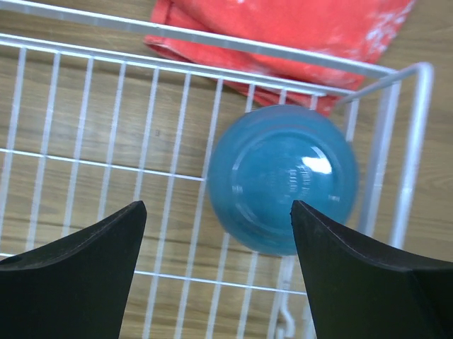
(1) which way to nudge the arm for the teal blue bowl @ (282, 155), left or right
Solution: right
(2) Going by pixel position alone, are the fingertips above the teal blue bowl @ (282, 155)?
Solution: no
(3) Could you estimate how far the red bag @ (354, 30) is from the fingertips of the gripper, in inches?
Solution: 7.7
